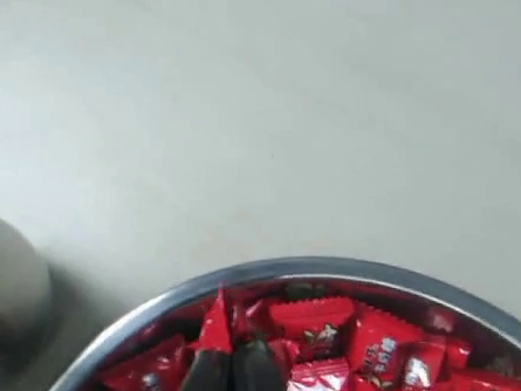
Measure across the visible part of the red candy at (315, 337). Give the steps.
True size: about 2.2 cm
Edge pixels: (310, 299), (318, 358)
Apparent size = sqrt((318 - 310)^2 + (358 - 299)^2) = 60 px
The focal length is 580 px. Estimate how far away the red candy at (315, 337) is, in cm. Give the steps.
Distance = focal length * true size / apparent size = 580 * 2.2 / 60 = 21.3 cm
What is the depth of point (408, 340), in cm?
20.4
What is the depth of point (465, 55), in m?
0.259
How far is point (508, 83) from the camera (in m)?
0.254
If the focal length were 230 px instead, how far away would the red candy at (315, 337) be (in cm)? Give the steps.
Distance = focal length * true size / apparent size = 230 * 2.2 / 60 = 8.4 cm
